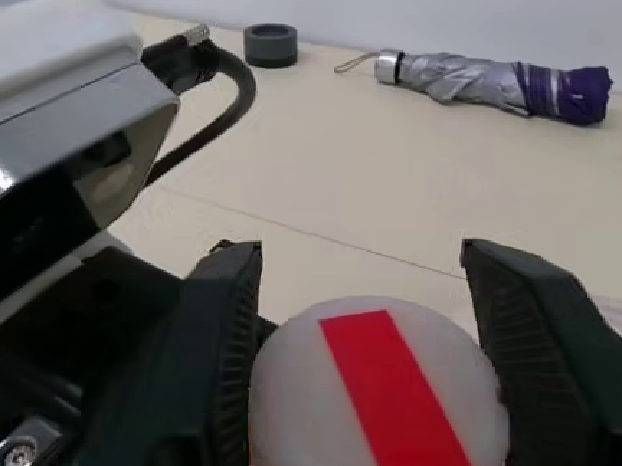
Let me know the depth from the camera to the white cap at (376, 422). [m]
0.079

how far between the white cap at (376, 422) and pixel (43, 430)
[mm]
70

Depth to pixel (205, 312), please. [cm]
7.5

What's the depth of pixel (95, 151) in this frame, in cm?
9.1

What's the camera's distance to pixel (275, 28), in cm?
67.7

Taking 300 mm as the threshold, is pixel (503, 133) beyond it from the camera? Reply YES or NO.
YES

